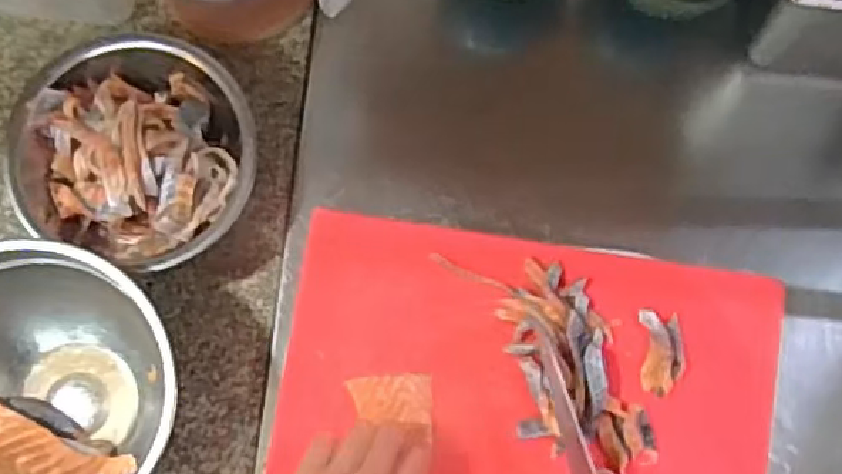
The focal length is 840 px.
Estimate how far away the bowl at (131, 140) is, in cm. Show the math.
Opposite edges: (7, 155), (256, 155)
True span ≈ 19.2 cm
Span in pixels = 256 − 7 = 249 px
Depth = focal length × true span / span in pixels = 840 × 19.2 / 249 = 64.8 cm
